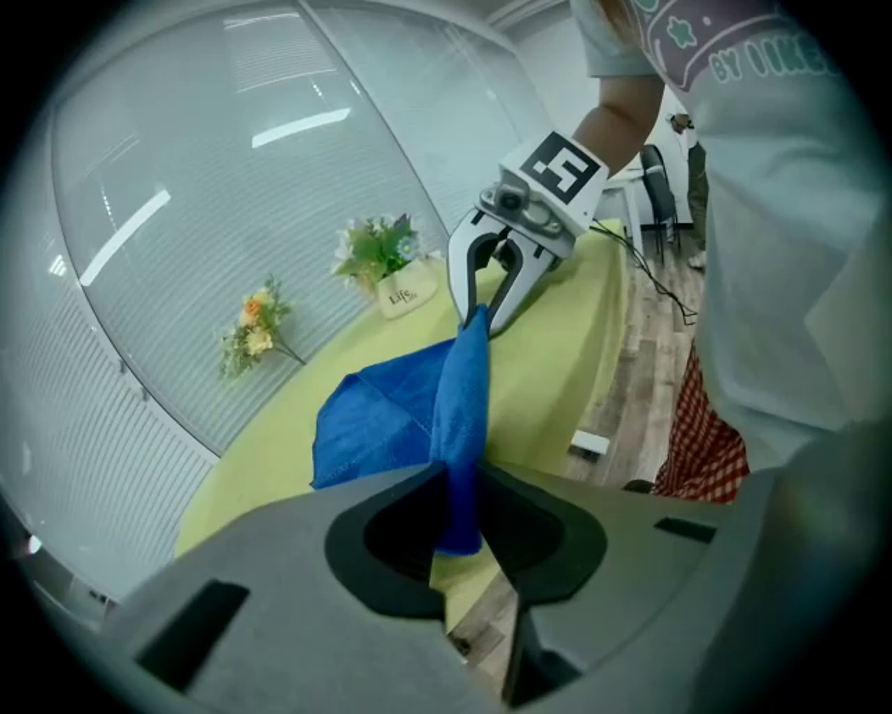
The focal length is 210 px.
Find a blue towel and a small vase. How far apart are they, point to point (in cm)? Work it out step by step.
Blue towel: pixel (410, 410), depth ≈ 15.2 cm
Small vase: pixel (404, 290), depth ≈ 37.0 cm
Difference across the image ≈ 17.1 cm
Depth difference = 37.0 - 15.2 = 21.8 cm
Straight-line distance = √(difference across the image² + depth difference²) = √(17.1² + 21.8²) = 27.7 cm
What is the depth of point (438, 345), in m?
0.210
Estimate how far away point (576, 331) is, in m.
0.160
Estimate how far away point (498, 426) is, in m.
0.130
